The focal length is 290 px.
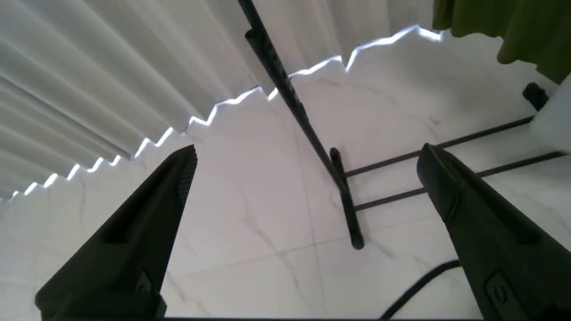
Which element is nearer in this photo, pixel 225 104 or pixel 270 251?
pixel 270 251

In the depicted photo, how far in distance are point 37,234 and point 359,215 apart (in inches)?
76.16

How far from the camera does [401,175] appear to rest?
1.08 meters

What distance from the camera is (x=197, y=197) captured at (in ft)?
4.62

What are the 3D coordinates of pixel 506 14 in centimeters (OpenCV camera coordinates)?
(49.6, -33.3, 64.1)

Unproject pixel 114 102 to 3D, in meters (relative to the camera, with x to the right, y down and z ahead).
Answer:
(-0.863, -0.309, 1.451)

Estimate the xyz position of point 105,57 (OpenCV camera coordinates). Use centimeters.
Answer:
(-78.7, -46.4, 125.4)

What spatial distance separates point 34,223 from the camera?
71.79 inches

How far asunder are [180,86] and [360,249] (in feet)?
3.74

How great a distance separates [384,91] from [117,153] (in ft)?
4.96

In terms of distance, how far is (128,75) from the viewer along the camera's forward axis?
1.35 meters

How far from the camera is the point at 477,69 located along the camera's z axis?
117.2cm

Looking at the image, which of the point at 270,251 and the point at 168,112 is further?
the point at 168,112

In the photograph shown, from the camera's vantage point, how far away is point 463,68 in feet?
3.94

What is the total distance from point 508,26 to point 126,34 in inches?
51.49

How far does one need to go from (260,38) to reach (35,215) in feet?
7.09

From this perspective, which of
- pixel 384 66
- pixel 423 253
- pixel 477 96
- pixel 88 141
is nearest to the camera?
pixel 423 253

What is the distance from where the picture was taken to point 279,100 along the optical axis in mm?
1520

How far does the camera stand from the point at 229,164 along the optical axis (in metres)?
1.44

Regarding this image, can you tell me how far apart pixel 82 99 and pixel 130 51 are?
1.279ft

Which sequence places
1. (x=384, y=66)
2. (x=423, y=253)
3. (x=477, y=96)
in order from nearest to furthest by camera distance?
1. (x=423, y=253)
2. (x=477, y=96)
3. (x=384, y=66)

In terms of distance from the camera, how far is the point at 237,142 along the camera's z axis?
148.9cm

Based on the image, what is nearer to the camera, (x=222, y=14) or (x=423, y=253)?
(x=423, y=253)
